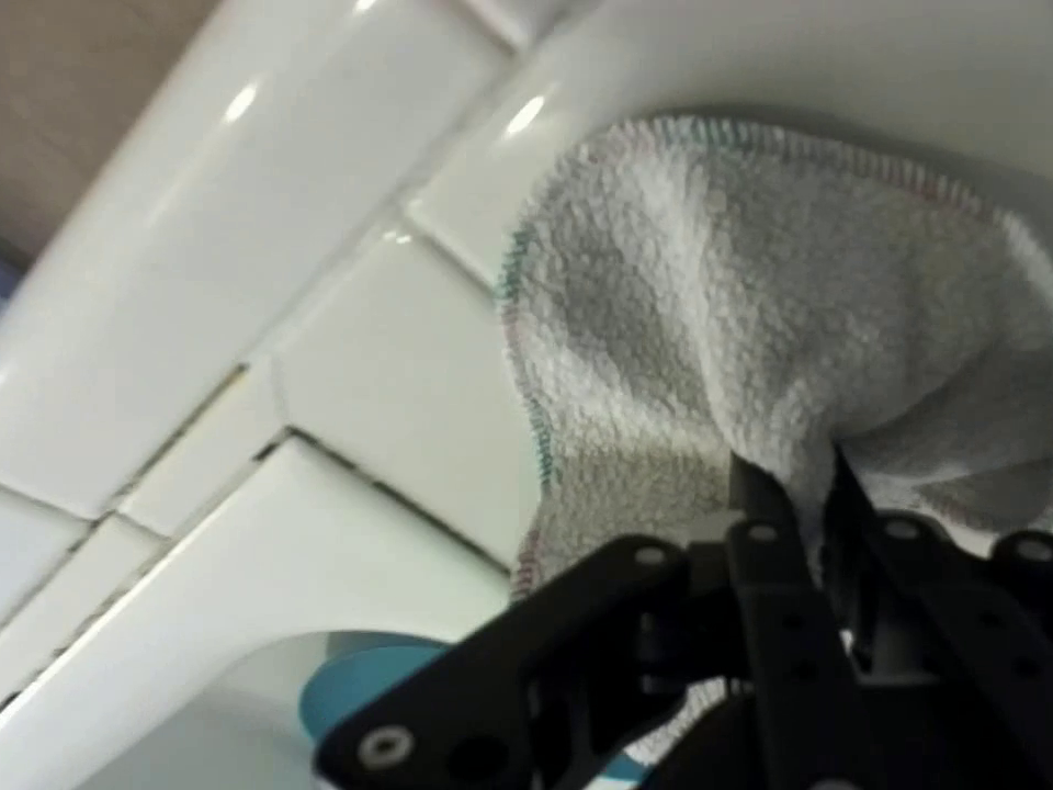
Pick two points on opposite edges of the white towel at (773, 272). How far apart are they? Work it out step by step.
Actual size ≈ 7.5 cm
Opposite edges: (753, 122), (810, 546)
Size in pixels = √((810 - 753)² + (546 - 122)²) = 428 px
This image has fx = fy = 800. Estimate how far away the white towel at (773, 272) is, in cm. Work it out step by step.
Depth = focal length · actual size / size in pixels = 800 · 7.5 / 428 = 14.0 cm
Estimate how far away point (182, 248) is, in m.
0.156
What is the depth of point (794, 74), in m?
0.140
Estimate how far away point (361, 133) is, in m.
0.144
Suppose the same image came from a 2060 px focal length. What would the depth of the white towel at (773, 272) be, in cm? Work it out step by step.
Depth = focal length · actual size / size in pixels = 2060 · 7.5 / 428 = 36.1 cm
